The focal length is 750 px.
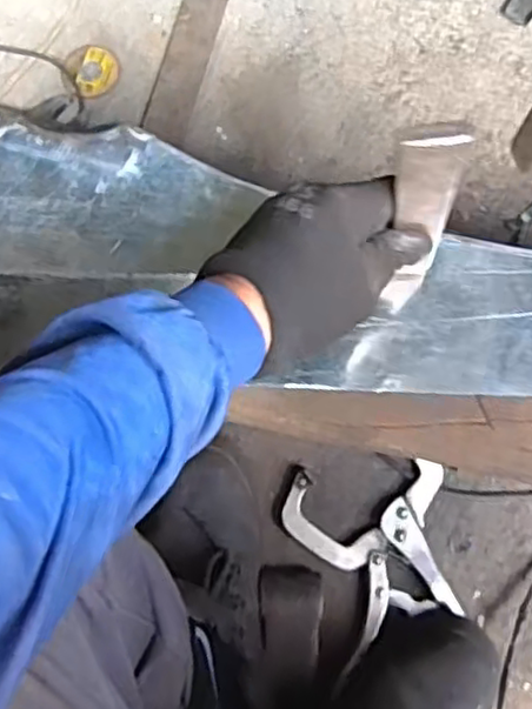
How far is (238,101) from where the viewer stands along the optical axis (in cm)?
85.7

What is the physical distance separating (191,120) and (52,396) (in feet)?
1.934

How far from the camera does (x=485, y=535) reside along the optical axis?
2.623 ft

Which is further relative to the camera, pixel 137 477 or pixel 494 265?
pixel 494 265

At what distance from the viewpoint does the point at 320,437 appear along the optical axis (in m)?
0.519

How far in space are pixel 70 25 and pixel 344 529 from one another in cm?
66.2

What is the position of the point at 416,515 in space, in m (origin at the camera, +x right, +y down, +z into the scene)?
(0.148, 0.157, 0.782)

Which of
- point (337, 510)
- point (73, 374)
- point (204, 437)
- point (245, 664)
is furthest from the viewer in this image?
point (337, 510)

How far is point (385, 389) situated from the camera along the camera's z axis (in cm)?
51.2

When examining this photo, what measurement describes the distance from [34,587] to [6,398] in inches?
3.12

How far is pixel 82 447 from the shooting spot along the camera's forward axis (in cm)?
33.3

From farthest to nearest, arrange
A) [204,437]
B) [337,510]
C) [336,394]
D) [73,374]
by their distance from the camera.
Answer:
[337,510] > [336,394] > [204,437] > [73,374]

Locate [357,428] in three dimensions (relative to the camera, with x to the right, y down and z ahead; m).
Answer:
(0.060, 0.047, 0.516)

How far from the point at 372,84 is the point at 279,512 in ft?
1.628

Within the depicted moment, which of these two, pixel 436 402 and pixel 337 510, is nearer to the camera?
pixel 436 402

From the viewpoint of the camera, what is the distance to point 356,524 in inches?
31.13

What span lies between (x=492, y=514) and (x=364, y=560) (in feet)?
0.461

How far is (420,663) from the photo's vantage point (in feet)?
2.333

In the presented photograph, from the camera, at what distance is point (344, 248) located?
420 mm

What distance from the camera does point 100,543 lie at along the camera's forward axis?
0.359 metres

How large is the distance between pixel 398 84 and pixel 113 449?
0.673 meters

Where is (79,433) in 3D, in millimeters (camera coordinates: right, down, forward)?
(-82, 33, 332)

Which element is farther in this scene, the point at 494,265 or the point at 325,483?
the point at 325,483
